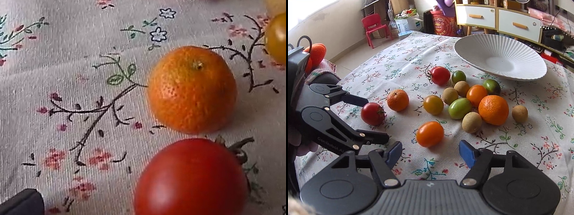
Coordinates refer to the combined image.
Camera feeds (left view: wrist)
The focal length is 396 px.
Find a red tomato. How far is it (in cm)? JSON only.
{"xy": [190, 192], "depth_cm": 11.8}
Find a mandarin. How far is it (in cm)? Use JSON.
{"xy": [192, 89], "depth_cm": 15.1}
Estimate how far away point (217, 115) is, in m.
0.156
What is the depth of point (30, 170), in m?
0.158
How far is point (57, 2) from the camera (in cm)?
21.9
